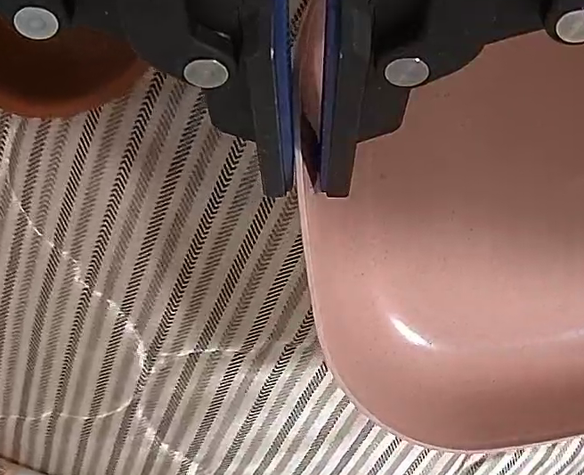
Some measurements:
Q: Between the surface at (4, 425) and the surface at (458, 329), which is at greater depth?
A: The surface at (4, 425)
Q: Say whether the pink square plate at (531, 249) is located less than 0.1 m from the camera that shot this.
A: No
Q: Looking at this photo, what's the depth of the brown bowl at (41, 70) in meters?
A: 0.14 m
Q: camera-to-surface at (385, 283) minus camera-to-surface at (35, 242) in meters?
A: -0.03 m
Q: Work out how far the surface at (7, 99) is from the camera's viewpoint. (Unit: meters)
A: 0.14 m
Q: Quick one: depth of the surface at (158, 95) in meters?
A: 0.17 m
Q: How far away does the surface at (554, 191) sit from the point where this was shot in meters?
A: 0.15 m
